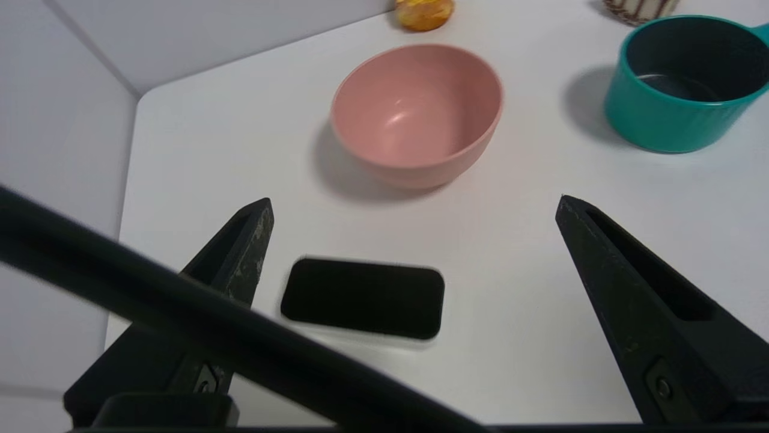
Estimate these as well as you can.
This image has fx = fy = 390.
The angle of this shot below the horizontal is 58°.
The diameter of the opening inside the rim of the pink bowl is 14.0 centimetres.
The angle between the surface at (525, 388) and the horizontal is 0°.
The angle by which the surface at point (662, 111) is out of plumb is 4°.
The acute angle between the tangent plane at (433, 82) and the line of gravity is 23°.
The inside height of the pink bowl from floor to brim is 6.1 centimetres.
